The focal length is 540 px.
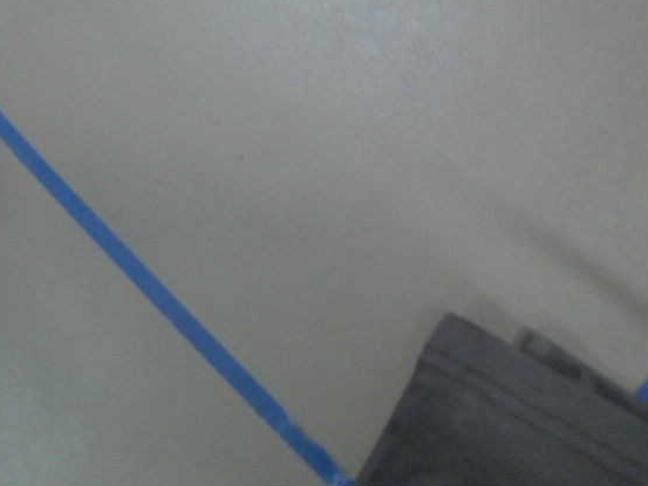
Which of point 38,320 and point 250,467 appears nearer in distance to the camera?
point 250,467

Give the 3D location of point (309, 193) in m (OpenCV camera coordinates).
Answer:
(-0.006, -0.022, 0.238)

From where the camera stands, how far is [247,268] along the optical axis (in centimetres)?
24.4

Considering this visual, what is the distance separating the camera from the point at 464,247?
0.708 feet

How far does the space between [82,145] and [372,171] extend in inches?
5.92

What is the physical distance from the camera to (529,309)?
0.207m

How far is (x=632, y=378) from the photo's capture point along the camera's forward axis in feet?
0.646

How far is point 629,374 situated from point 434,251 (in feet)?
0.272

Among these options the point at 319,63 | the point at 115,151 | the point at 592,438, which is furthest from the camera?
the point at 115,151

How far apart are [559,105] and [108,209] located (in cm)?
21.0

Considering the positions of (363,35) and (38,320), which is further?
(38,320)

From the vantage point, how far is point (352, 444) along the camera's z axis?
0.738 ft

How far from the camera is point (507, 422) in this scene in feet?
0.670

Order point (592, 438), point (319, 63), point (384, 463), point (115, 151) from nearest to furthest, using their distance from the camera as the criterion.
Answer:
point (592, 438) → point (384, 463) → point (319, 63) → point (115, 151)

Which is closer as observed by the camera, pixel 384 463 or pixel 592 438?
pixel 592 438

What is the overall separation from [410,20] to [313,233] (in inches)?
4.00

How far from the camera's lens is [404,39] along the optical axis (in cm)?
23.2

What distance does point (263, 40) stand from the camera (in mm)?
250

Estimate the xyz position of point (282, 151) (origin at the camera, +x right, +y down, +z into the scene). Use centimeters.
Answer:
(-1.9, -4.1, 24.4)

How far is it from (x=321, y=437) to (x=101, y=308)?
0.123 metres

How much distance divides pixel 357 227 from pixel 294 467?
10.5cm

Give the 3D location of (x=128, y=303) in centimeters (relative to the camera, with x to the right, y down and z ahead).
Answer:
(-9.3, 2.9, 26.1)

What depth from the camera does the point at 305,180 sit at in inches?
9.42
